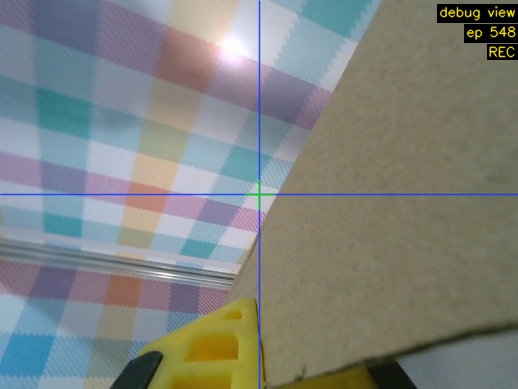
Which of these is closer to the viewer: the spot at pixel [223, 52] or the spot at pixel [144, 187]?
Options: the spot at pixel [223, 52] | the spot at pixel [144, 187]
the spot at pixel [223, 52]
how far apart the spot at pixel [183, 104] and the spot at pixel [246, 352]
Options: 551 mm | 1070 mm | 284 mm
551 mm
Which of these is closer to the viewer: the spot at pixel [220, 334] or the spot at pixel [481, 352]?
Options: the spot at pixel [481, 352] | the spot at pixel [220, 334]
the spot at pixel [220, 334]
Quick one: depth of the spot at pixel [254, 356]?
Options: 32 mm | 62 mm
62 mm
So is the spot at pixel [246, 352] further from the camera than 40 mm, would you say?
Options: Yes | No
Yes
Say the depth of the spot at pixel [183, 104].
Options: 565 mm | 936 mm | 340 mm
565 mm
